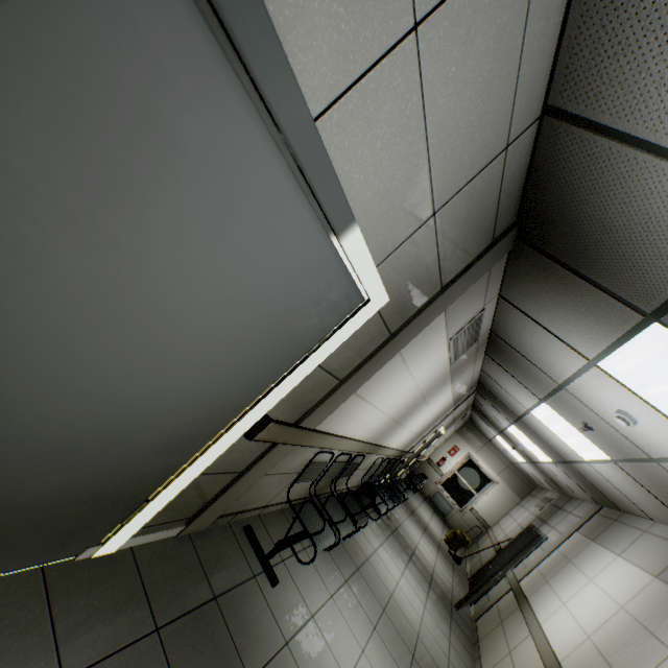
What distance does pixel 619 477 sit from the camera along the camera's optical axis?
14.5ft

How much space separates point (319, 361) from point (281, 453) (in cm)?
103

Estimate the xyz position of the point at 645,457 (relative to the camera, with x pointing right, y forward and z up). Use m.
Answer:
(3.17, 3.40, -1.26)

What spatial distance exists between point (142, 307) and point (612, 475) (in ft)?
19.7

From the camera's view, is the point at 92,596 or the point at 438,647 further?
the point at 438,647

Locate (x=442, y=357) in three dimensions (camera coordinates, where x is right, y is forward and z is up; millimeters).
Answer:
(1210, 3740, -263)

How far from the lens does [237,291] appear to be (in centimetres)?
120

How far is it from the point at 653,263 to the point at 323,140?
185 cm

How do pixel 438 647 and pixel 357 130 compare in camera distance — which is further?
pixel 438 647

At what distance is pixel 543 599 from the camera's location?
509cm

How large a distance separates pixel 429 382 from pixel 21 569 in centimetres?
380

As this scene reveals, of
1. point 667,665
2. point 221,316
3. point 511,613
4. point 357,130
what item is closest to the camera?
point 357,130

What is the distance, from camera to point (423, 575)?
6.07 m

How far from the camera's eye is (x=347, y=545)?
4492 mm

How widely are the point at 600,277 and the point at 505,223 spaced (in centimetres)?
66

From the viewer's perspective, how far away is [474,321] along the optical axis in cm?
347

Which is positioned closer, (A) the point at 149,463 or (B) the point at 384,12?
(B) the point at 384,12

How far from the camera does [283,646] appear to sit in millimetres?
2439

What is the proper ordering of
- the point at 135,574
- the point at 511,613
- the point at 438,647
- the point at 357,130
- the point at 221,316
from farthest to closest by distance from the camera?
the point at 511,613 → the point at 438,647 → the point at 135,574 → the point at 221,316 → the point at 357,130

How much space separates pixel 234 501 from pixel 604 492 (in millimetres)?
6033

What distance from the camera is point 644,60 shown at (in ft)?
3.86

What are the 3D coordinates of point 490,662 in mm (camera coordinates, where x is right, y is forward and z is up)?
(2226, 4766, -4684)

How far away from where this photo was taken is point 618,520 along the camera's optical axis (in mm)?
5379
